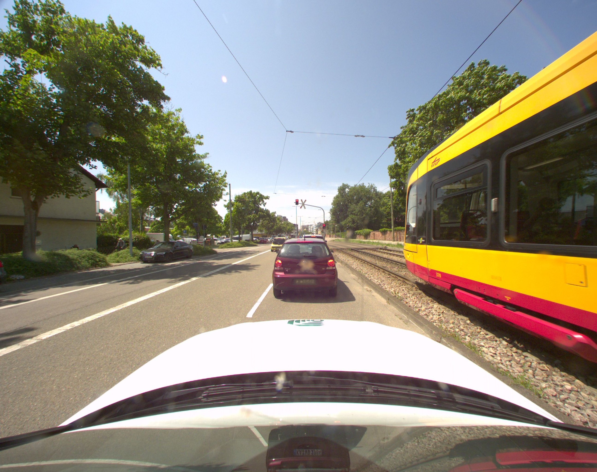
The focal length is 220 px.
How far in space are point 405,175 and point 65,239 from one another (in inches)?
986

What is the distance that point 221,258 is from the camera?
55.9 feet

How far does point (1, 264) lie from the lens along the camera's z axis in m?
7.25

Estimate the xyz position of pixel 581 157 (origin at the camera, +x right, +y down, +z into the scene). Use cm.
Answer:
(270, -74, 216)

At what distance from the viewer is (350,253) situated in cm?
1920

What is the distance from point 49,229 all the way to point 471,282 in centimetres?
2583

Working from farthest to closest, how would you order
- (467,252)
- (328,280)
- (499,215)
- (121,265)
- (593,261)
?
(121,265) > (499,215) > (328,280) > (467,252) > (593,261)

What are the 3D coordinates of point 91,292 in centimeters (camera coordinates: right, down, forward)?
(-619, 168, 656)

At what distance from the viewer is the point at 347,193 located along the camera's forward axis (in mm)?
73342

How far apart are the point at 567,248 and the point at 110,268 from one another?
1710cm

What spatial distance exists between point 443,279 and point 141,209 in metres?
27.5

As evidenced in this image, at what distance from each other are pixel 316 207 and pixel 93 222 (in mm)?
22944

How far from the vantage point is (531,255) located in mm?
2619

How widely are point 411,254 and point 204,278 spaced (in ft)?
22.7

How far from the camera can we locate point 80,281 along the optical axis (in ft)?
29.8

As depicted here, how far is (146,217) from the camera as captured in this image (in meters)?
25.8

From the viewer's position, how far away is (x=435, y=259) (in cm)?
462

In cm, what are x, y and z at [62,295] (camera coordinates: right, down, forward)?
(-688, 171, 638)

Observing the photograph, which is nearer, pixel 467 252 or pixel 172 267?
pixel 467 252

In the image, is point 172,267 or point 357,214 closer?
point 172,267

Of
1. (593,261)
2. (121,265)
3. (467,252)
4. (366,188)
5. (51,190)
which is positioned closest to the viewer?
(593,261)

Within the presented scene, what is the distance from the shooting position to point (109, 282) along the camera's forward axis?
821 centimetres

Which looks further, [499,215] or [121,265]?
[121,265]
